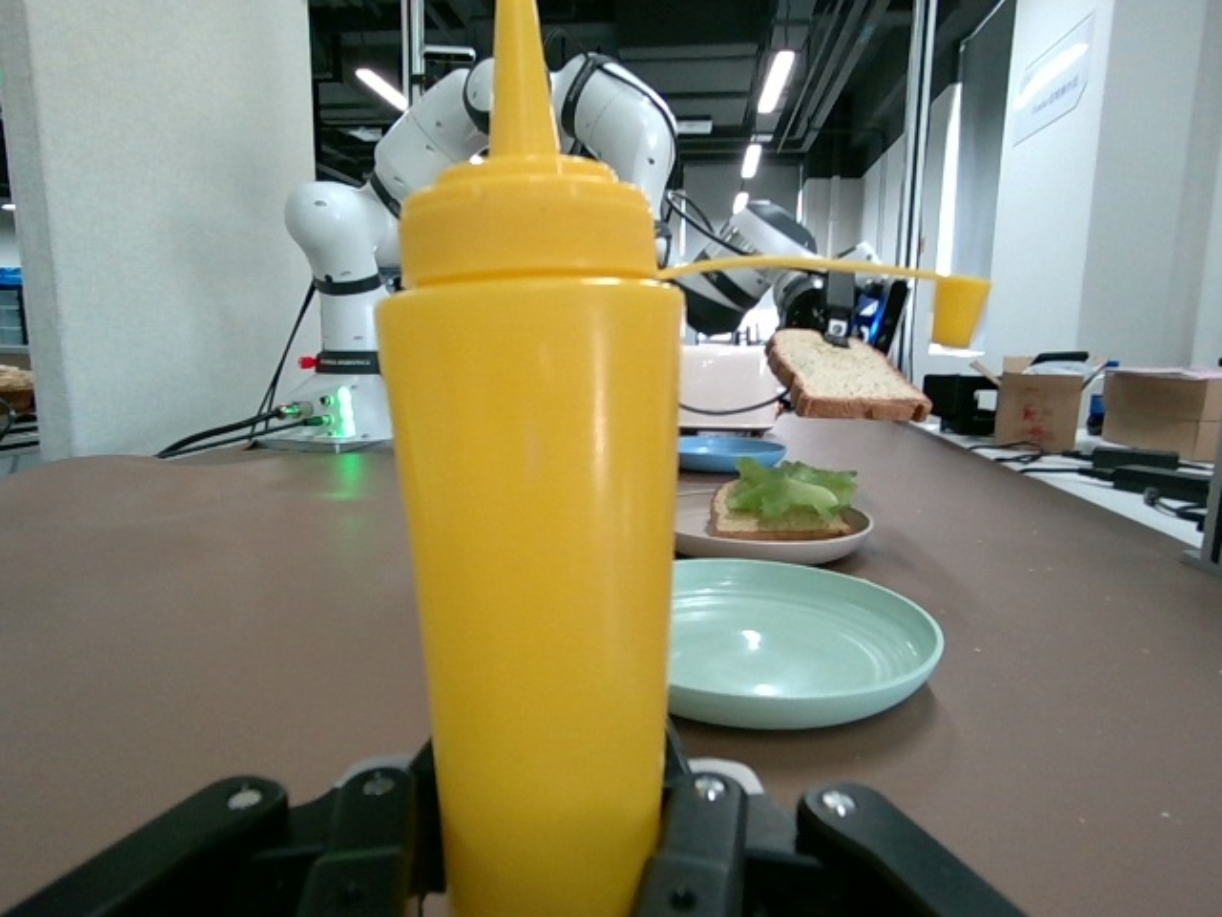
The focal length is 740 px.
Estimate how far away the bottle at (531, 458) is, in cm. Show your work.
True size ≈ 4.2 cm
Opposite edges: (398, 458), (674, 458)
Size in pixels = 674 - 398 = 276 px
Depth = focal length · true size / size in pixels = 740 · 4.2 / 276 = 11.3 cm
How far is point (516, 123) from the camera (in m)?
0.102
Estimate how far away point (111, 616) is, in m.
0.450
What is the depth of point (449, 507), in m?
0.107
